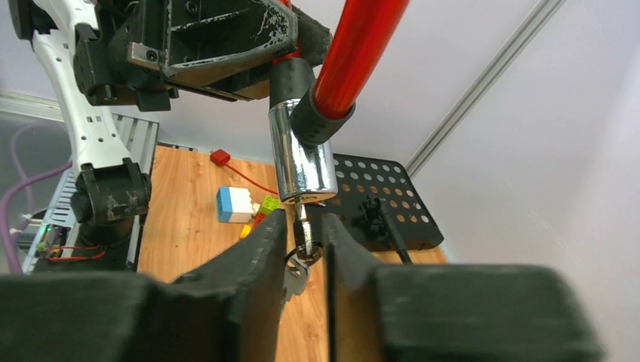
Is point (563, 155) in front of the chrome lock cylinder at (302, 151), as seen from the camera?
no
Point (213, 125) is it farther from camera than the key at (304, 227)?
yes
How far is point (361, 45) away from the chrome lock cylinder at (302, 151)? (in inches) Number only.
2.0
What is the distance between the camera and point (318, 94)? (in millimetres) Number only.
105
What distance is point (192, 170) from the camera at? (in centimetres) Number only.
67.9
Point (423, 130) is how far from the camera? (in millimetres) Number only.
927
